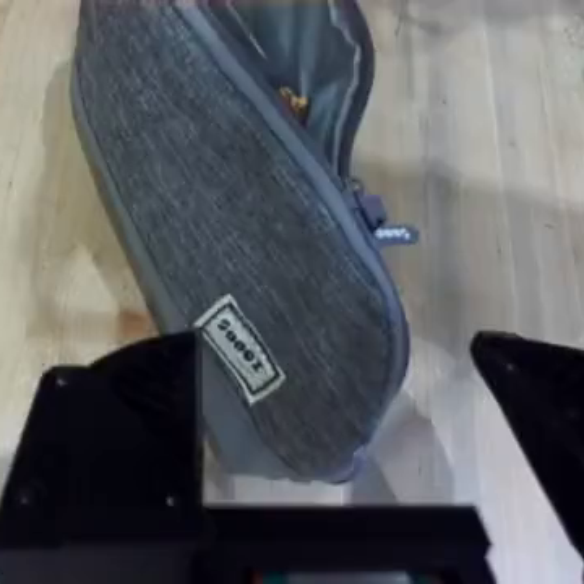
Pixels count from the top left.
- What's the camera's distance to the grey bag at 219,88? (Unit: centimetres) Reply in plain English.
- The range from the camera to the grey bag at 219,88 is 19.4 cm.
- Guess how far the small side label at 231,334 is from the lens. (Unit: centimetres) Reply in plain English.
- The distance between the lens and the small side label at 231,334 is 21.3 cm.
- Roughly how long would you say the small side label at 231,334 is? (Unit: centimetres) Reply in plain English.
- The overall length of the small side label at 231,334 works out to 3.7 cm.
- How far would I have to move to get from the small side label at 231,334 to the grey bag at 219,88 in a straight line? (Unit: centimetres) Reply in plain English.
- The small side label at 231,334 and the grey bag at 219,88 are 8.4 cm apart.
